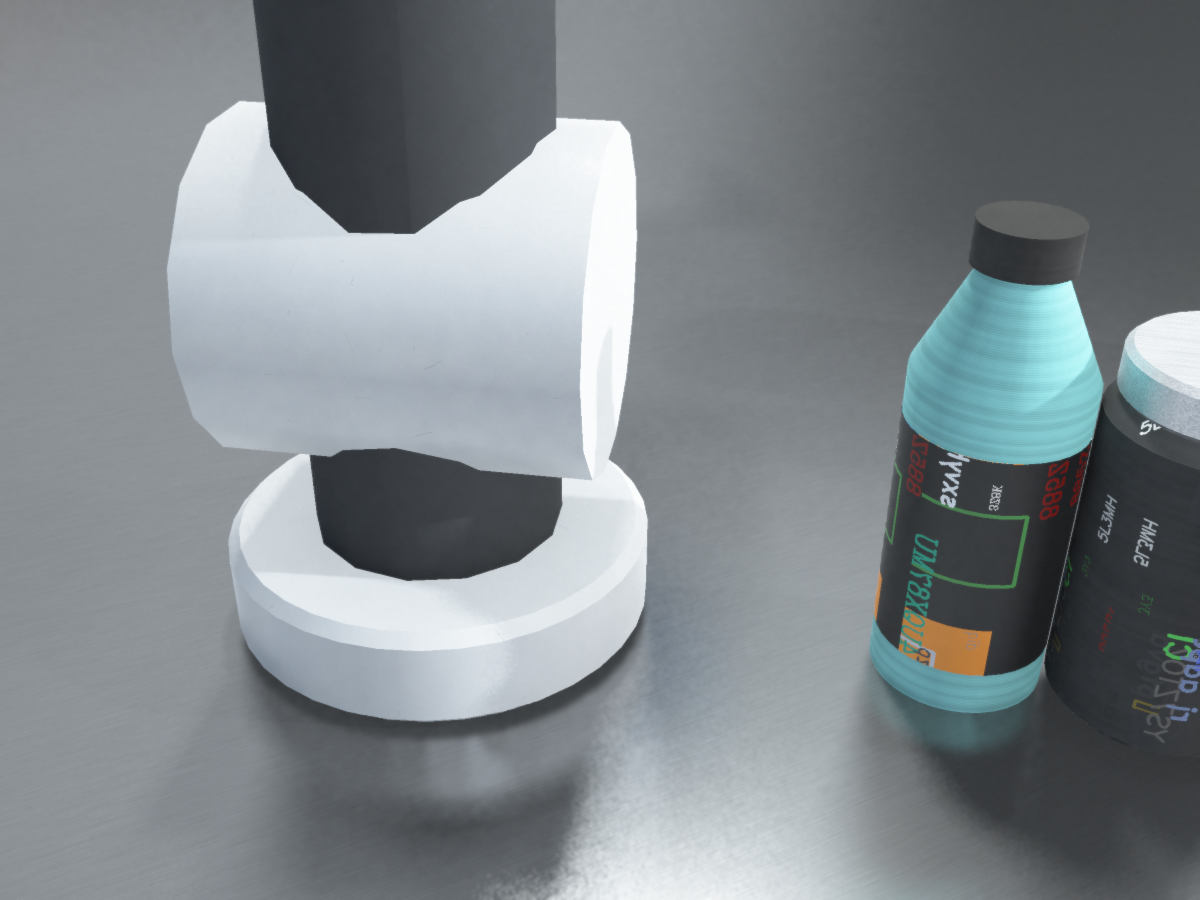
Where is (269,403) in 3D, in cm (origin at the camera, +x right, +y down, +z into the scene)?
(-9.4, -1.3, 37.7)

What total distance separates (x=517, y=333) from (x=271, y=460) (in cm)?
22.6

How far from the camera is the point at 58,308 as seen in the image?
67.3cm

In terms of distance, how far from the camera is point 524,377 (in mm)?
355

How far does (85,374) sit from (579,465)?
0.33 m

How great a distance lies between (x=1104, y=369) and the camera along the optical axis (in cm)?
61.9

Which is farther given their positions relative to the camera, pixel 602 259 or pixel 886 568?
pixel 886 568

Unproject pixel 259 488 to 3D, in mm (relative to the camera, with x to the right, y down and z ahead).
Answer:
(-118, 13, 458)

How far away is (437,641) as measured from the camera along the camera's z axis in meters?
0.39

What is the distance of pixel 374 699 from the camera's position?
400 millimetres

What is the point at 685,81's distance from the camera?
41.73 inches

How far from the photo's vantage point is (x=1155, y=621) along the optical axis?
37.0 centimetres

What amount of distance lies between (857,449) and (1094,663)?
0.18 metres

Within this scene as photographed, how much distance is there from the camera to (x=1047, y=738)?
40.3 cm

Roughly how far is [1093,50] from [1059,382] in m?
0.92

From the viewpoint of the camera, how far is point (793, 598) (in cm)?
46.3

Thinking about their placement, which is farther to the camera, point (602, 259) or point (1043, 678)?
point (1043, 678)

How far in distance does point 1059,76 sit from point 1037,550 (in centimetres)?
81.2

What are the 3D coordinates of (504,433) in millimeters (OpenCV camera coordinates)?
(-27, -5, 370)

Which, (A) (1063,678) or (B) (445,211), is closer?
(B) (445,211)

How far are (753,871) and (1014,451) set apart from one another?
5.33 inches
